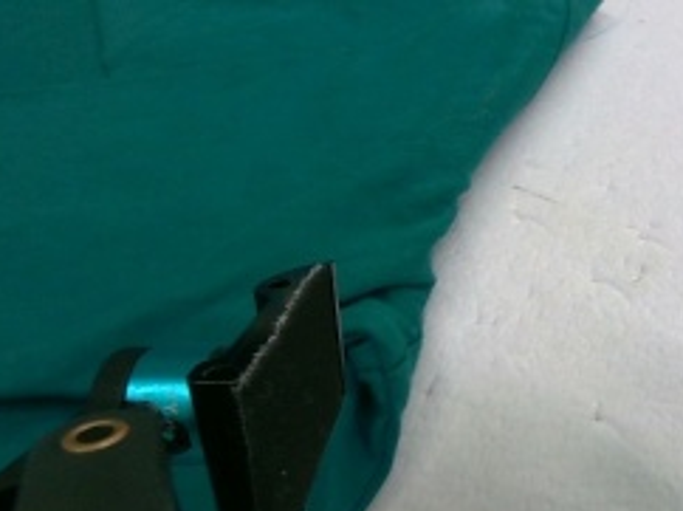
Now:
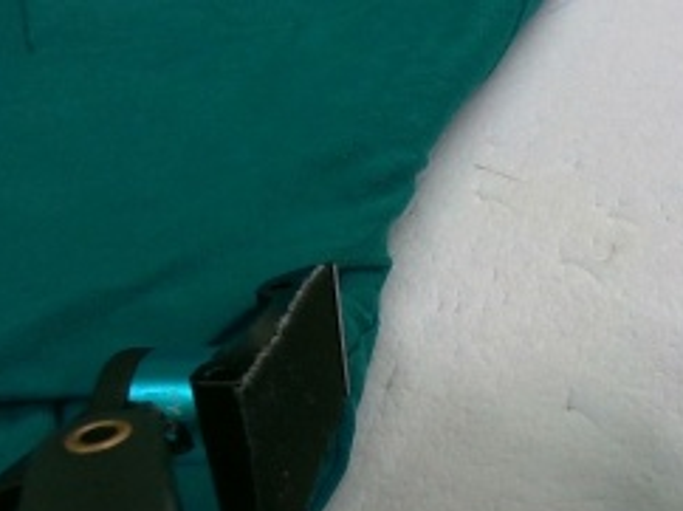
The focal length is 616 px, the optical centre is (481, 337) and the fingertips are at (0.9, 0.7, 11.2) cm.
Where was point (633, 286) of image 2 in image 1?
[661, 305]
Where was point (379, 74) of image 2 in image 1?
[425, 97]
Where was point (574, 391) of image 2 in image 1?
[602, 402]
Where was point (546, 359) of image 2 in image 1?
[576, 372]
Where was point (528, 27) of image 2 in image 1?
[567, 54]
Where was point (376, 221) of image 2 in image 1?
[423, 241]
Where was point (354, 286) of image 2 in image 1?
[399, 302]
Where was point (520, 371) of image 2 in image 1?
[552, 382]
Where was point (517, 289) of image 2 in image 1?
[551, 305]
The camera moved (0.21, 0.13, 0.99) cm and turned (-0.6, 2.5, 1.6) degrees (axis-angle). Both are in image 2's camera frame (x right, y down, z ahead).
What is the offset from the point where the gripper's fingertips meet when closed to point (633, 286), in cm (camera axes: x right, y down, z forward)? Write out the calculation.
Same point in image 1: (661, 305)
Lens distortion: small
Without the rotation = (661, 305) rotated by (0.6, -2.5, -1.6) degrees = (631, 294)
Shift in y = 294 - 286 = 8 px, too small to triangulate
Estimated depth ≈ 14.2 cm
Right of the camera = (x - centre x) · depth / focal length = (633 - 481) · 14.2 / 616 = 3.5 cm
Down from the camera = (y - centre y) · depth / focal length = (286 - 337) · 14.2 / 616 = -1.2 cm
Offset = (right, down, depth) - fingertips = (3.5, -1.2, 14.2) - (0.9, 0.7, 11.2) = (2.6, -1.9, 3.0) cm
If I closed now, would that point be between the fingertips? no
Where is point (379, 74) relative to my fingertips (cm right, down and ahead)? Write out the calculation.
Same point in image 1: (425, 97)
Lens distortion: small
Without the rotation = (425, 97) rotated by (0.6, -2.5, -1.6) degrees = (391, 90)
Shift in y = 90 - 74 = 16 px
Pixels from centre = 90 - 337 = -247 px
Depth = (focal length · move down - pixels from centre · move ahead) / shift = (616 · 0.13 - (-247) · 0.99) / 16 = (80.08 - (-244.53)) / 16 = 324.61 / 16 = 20.3 cm
Right of the camera = (x - centre x) · depth / focal length = (379 - 481) · 20.3 / 616 = -3.4 cm
Down from the camera = (y - centre y) · depth / focal length = (74 - 337) · 20.3 / 616 = -8.7 cm
Offset = (right, down, depth) - fingertips = (-3.4, -8.7, 20.3) - (0.9, 0.7, 11.2) = (-4.3, -9.4, 9.1) cm
If I closed now, would that point be between the fingertips? no
